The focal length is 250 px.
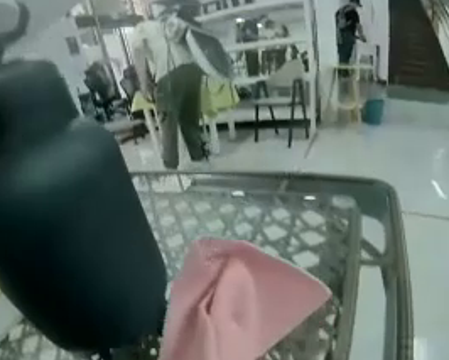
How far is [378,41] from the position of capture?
425.6 centimetres

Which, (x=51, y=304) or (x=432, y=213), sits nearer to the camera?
(x=51, y=304)

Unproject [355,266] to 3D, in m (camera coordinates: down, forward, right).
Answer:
(0.082, 0.234, 0.135)

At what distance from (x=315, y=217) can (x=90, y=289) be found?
0.281m

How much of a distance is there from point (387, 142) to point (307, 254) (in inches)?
104.85

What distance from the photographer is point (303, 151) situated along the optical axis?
2.412 metres

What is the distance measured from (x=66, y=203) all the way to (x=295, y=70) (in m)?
2.795

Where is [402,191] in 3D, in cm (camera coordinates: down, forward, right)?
(1.9, 155.5, 119.1)

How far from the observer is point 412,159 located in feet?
6.536

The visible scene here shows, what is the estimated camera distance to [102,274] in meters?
0.151

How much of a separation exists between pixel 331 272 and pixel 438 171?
2.215 metres

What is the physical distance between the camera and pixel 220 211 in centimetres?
37.9

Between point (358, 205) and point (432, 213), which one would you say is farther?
point (432, 213)

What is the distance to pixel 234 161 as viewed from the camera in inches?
96.17

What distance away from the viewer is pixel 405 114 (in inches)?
113.56

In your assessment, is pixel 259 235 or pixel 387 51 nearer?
pixel 259 235

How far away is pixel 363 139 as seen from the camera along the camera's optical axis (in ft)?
8.248
